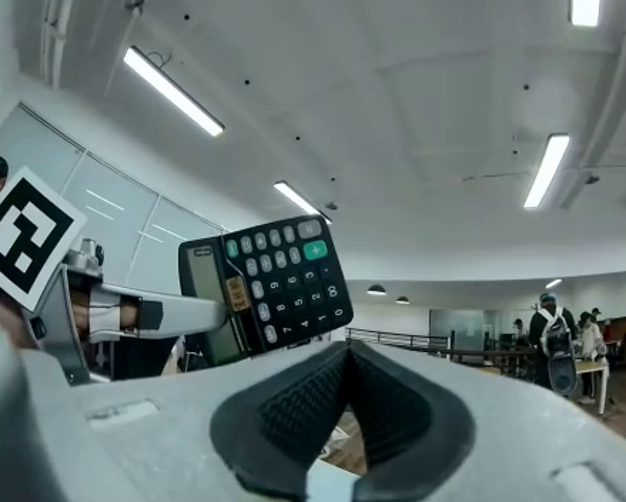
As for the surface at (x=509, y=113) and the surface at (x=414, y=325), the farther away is the surface at (x=414, y=325).
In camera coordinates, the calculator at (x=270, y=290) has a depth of 0.21 m.
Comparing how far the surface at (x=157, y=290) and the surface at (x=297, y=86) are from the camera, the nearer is the surface at (x=297, y=86).
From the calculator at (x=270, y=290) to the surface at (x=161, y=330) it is 0.10 m.
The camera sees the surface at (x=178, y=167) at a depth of 2.85 m.
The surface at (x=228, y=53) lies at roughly 1.90 m from the camera.
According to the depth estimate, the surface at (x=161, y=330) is 0.15 m from the camera.
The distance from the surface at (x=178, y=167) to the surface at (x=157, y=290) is 1.72 m.
